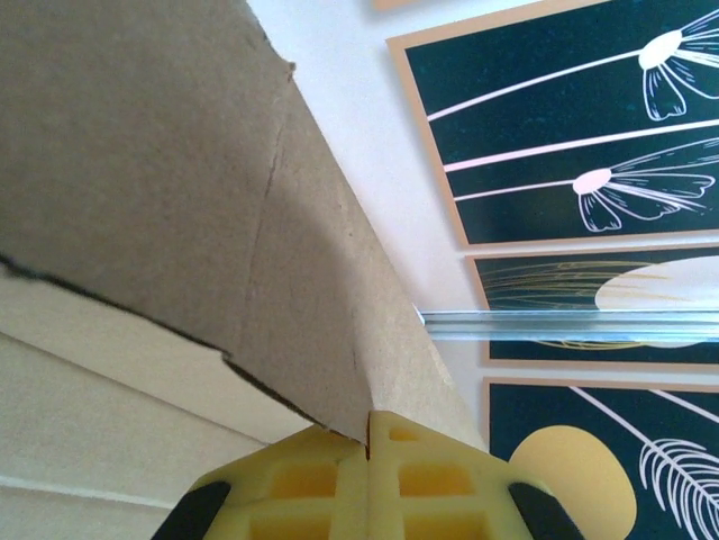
Input: Which sits further from the lens, the surface at (511, 474) or the metal rail at (562, 323)?
Output: The metal rail at (562, 323)
Input: Estimate the distance from the camera to the surface at (430, 300). A rough figure will do.
Output: 30 inches
Input: What's the distance to the surface at (706, 342) from the camera position? A rough figure will do.
Output: 27 inches
Input: depth of the surface at (475, 316) relative to the surface at (348, 113), how much more
A rough figure will do.
Output: 17 inches
